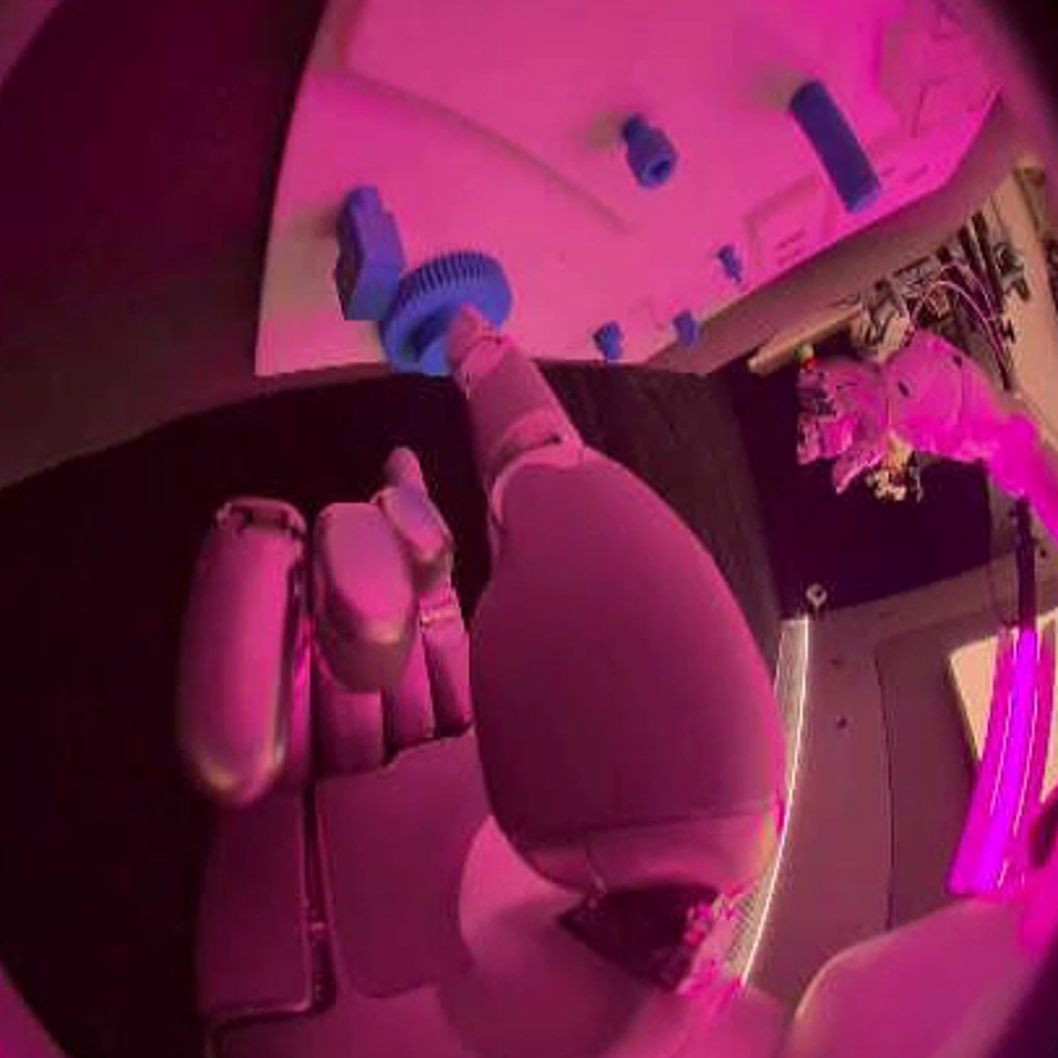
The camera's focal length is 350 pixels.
(1) I'd like the real length of the small blue block @ (371, 267), please. No need to be exact. Say it as you would aloud.
Solution: Three centimetres
(2) Of the blue gear @ (426, 300) and the small blue block @ (371, 267), which lies nearer to the camera?
Solution: The small blue block
(3) How far is the small blue knob @ (652, 157) from the small blue block @ (371, 267)? No need to be exact. Say it as you would aloud.
Solution: Eight centimetres
